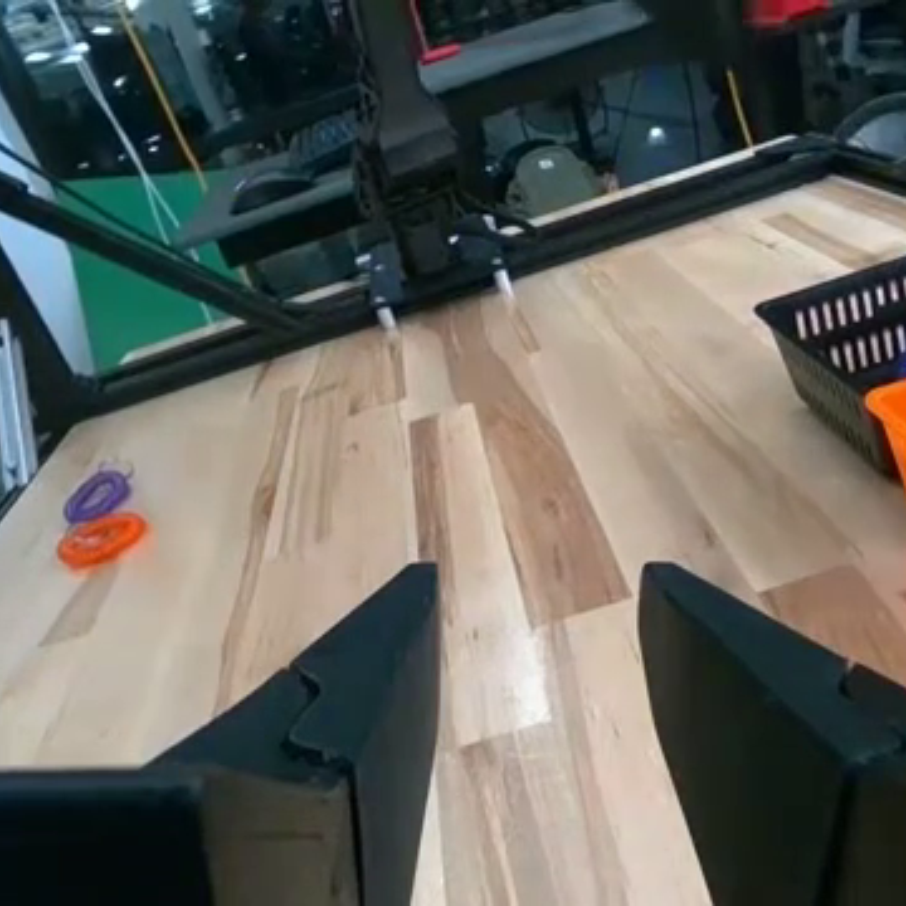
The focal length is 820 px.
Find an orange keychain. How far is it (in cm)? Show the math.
Pixel: (99, 539)
Opposite edges: (59, 556), (144, 525)
Apparent span = √((144 - 59)² + (556 - 525)²) = 90 px
True span ≈ 5.8 cm
Depth = focal length · true span / apparent span = 820 · 5.8 / 90 = 52.8 cm
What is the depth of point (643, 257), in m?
0.674
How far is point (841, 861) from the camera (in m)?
0.060
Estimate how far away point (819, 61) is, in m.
3.091
